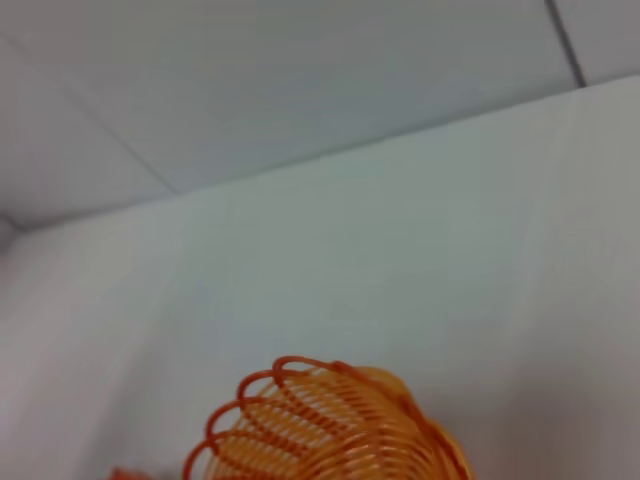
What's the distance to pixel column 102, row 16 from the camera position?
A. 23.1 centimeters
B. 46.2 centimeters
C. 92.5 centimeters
B
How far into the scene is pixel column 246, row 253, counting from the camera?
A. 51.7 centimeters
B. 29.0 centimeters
A
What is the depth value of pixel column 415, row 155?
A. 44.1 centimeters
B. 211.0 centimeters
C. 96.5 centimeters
A
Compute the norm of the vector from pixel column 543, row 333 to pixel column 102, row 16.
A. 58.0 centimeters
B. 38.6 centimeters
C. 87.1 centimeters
B
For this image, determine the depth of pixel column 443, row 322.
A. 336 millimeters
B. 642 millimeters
A
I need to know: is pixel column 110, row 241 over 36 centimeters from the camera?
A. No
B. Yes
B
